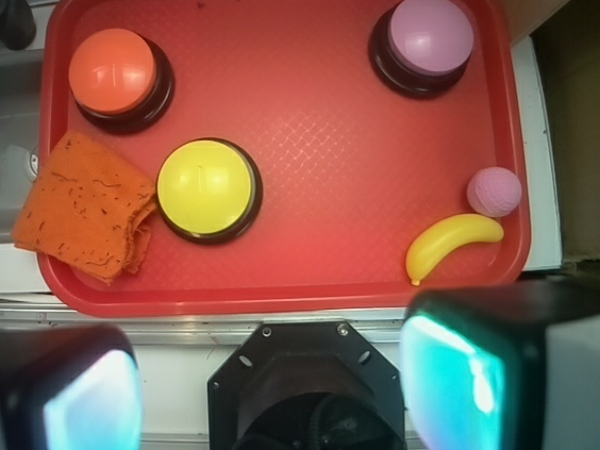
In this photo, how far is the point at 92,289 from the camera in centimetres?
27.6

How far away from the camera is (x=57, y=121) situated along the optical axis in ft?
0.913

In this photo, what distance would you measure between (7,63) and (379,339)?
418 mm

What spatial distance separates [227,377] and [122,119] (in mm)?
225

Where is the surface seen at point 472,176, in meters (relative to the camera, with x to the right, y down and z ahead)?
(0.152, -0.043, 0.313)

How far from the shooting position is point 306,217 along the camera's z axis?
299mm

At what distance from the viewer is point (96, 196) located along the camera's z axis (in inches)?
10.16

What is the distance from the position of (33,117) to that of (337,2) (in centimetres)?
29.6

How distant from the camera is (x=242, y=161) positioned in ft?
0.870

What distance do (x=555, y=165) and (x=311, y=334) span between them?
27.6cm

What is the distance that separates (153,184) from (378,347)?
0.227 meters

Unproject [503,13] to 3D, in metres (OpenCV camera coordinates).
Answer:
(0.186, -0.192, 0.308)

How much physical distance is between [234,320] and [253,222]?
0.083m

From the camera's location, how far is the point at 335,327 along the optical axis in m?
0.279

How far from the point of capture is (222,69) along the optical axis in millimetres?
302

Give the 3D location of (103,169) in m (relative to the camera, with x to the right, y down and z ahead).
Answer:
(-0.155, -0.044, 0.265)

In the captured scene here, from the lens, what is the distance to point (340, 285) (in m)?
0.296

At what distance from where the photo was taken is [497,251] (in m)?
0.309
